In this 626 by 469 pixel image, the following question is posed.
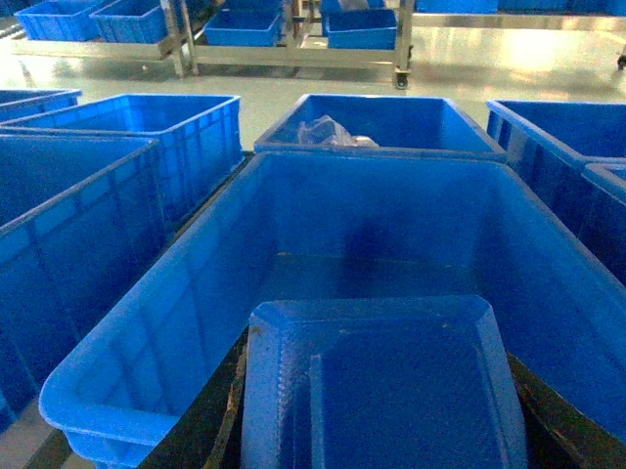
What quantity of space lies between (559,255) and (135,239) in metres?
0.51

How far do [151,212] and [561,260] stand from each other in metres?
0.53

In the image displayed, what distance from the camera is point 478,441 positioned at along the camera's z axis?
0.200 feet

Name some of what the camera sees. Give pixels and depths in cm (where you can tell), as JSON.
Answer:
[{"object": "clear bag", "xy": [328, 131]}, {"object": "empty blue bin", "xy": [177, 323], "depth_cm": 29.3}]

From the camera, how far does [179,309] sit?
29.6 centimetres

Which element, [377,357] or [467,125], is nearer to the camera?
[377,357]

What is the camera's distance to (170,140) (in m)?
0.66

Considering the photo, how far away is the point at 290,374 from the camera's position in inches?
2.52

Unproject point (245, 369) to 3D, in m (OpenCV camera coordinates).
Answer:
(-0.013, 0.023, 0.070)

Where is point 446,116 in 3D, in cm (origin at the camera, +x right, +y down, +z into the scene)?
(27.8, -28.2, 87.4)

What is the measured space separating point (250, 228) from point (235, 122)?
59.4cm

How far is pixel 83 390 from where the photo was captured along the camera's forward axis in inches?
7.64

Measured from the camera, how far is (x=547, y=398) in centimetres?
6.9

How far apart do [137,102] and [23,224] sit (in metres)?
0.77

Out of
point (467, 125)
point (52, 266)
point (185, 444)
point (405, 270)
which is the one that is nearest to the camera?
point (185, 444)

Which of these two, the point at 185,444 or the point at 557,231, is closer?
the point at 185,444

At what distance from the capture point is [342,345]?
6.6 cm

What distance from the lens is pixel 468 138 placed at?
683mm
